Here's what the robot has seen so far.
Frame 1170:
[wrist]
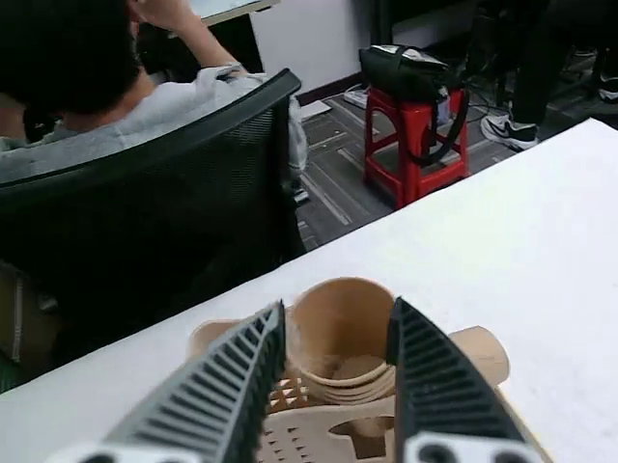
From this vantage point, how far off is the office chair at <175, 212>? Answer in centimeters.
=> The distance from the camera to the office chair at <175, 212> is 62.4 centimeters.
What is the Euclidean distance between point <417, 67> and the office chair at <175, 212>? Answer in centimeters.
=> Going straight from point <417, 67> to the office chair at <175, 212> covers 111.0 centimeters.
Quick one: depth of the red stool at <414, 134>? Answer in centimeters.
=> In this image, the depth of the red stool at <414, 134> is roughly 156.4 centimeters.
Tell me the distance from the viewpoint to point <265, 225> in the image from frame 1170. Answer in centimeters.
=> Along the camera's viewing axis, point <265, 225> in the image from frame 1170 is 78.3 centimeters out.
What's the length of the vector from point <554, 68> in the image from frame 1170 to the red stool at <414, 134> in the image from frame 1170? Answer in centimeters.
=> distance from point <554, 68> in the image from frame 1170 to the red stool at <414, 134> in the image from frame 1170 is roughly 67.0 centimeters
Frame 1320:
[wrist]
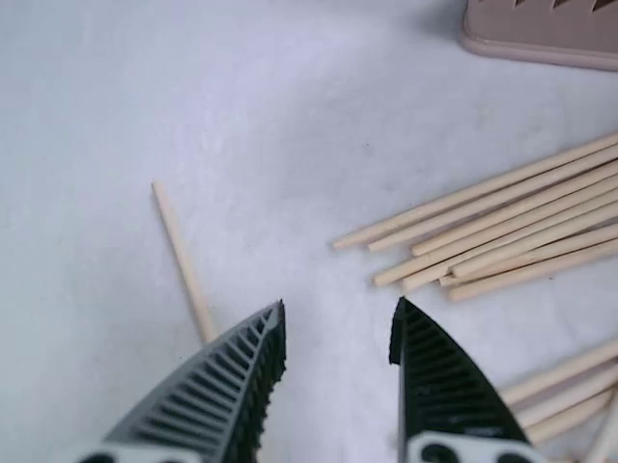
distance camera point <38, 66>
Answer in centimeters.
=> The range from the camera to point <38, 66> is 30.4 centimeters.
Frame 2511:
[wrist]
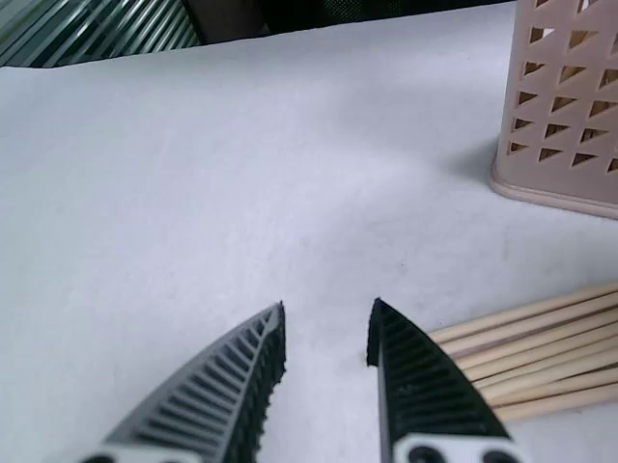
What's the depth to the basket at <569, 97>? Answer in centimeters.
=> In this image, the depth of the basket at <569, 97> is roughly 19.4 centimeters.
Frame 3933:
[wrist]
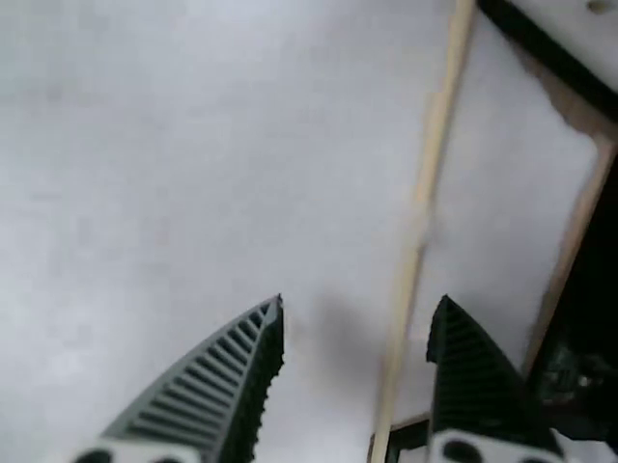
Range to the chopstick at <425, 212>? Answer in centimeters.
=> Relative to the camera, the chopstick at <425, 212> sits at a depth of 14.0 centimeters.
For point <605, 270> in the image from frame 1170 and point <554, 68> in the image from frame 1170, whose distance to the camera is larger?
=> Ranking point <605, 270> in the image from frame 1170 and point <554, 68> in the image from frame 1170 by depth, the farther comes out as point <554, 68> in the image from frame 1170.
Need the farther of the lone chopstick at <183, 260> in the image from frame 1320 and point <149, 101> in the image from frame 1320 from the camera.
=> Of the lone chopstick at <183, 260> in the image from frame 1320 and point <149, 101> in the image from frame 1320, the one farther from the camera is point <149, 101> in the image from frame 1320.
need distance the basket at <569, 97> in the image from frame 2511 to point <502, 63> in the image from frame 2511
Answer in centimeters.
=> The distance from the basket at <569, 97> in the image from frame 2511 to point <502, 63> in the image from frame 2511 is 15.7 centimeters.
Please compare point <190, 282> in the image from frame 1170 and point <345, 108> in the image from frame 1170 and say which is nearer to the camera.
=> Of point <190, 282> in the image from frame 1170 and point <345, 108> in the image from frame 1170, the one in front from the camera's view is point <190, 282> in the image from frame 1170.
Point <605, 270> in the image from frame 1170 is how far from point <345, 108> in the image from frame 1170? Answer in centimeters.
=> The vector from point <345, 108> in the image from frame 1170 to point <605, 270> in the image from frame 1170 has a length of 208.4 centimeters.
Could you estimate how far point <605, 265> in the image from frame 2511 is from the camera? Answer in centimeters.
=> Judging by eye, point <605, 265> in the image from frame 2511 is 21.5 centimeters from the camera.
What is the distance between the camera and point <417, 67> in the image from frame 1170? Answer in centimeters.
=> The estimated depth of point <417, 67> in the image from frame 1170 from the camera is 144.0 centimeters.
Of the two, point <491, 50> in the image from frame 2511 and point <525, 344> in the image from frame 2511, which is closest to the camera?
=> Of the two, point <491, 50> in the image from frame 2511 and point <525, 344> in the image from frame 2511, the one nearest the camera is point <525, 344> in the image from frame 2511.
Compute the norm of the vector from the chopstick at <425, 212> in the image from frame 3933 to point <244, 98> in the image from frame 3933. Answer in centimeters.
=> From the chopstick at <425, 212> in the image from frame 3933 to point <244, 98> in the image from frame 3933 it is 6.6 centimeters.
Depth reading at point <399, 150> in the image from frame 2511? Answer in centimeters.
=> Point <399, 150> in the image from frame 2511 sits 29.7 centimeters from the camera.
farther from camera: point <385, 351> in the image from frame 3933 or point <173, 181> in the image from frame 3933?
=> Of point <385, 351> in the image from frame 3933 and point <173, 181> in the image from frame 3933, the one sitting further away is point <385, 351> in the image from frame 3933.
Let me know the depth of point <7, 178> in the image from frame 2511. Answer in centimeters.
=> From the lens, point <7, 178> in the image from frame 2511 is about 37.9 centimeters away.
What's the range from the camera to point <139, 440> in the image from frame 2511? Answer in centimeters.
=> The distance from the camera to point <139, 440> in the image from frame 2511 is 7.9 centimeters.
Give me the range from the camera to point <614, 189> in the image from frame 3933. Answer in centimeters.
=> The depth of point <614, 189> in the image from frame 3933 is 13.9 centimeters.
